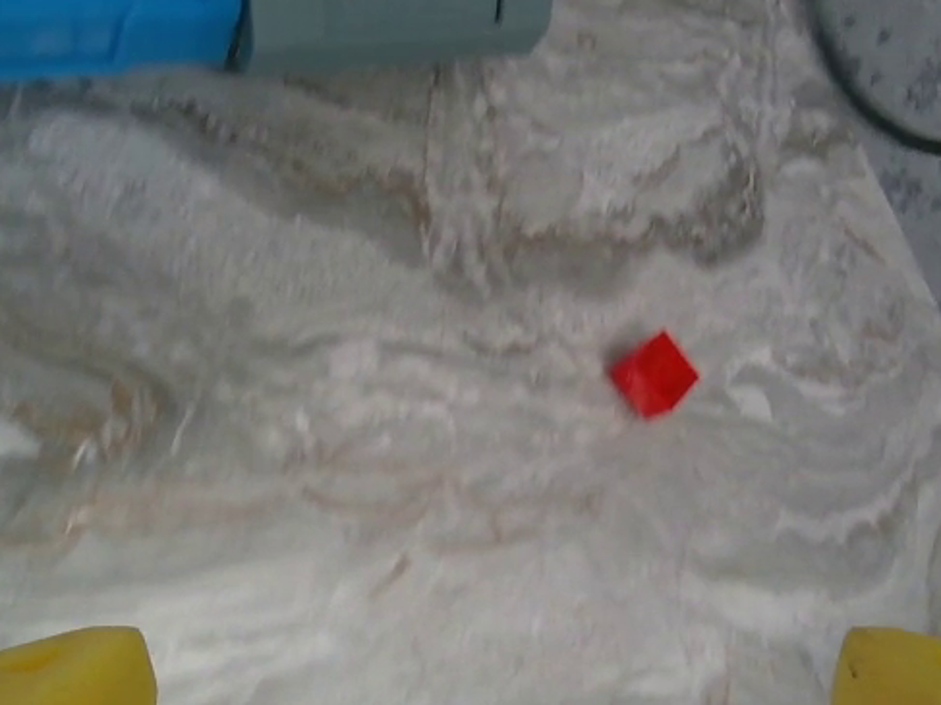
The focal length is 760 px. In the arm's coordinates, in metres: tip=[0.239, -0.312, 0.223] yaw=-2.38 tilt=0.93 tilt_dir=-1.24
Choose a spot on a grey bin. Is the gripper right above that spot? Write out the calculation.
Grey bin: at (327, 18)
Going straight down, the gripper lands at: (206, 673)
Gap right in the picture: about 0.005 m
Gap up in the picture: about 0.245 m
Picture right, in the arm's axes = (cos(yaw), sin(yaw)) = (cos(-2.38), sin(-2.38)) = (-0.724, -0.690)
Picture up, in the arm's axes = (-sin(yaw), cos(yaw)) = (0.690, -0.724)
Move = gap right * picture right + gap up * picture up = 0.005 * (-0.724, -0.690) + 0.245 * (0.690, -0.724) = (0.165, -0.181) m
New position = tip + move = (0.239, -0.312) + (0.165, -0.181) = (0.404, -0.493) m
Distance to move = sqrt(0.165^2 + (-0.181)^2) = 0.245 m
Lined up (within 0.02 m)? 0.245 >= 0.02, so no
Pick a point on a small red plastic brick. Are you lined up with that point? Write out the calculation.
Small red plastic brick: at (654, 375)
Going straight down, the gripper lands at: (206, 673)
Gap right in the picture: about 0.189 m
Gap up in the picture: about 0.137 m
Picture right, in the arm's axes = (cos(yaw), sin(yaw)) = (cos(-2.38), sin(-2.38)) = (-0.724, -0.690)
Picture up, in the arm's axes = (-sin(yaw), cos(yaw)) = (0.690, -0.724)
Move = gap right * picture right + gap up * picture up = 0.189 * (-0.724, -0.690) + 0.137 * (0.690, -0.724) = (-0.042, -0.230) m
New position = tip + move = (0.239, -0.312) + (-0.042, -0.230) = (0.197, -0.542) m
Distance to move = sqrt((-0.042)^2 + (-0.230)^2) = 0.234 m
Lined up (within 0.02 m)? 0.234 >= 0.02, so no
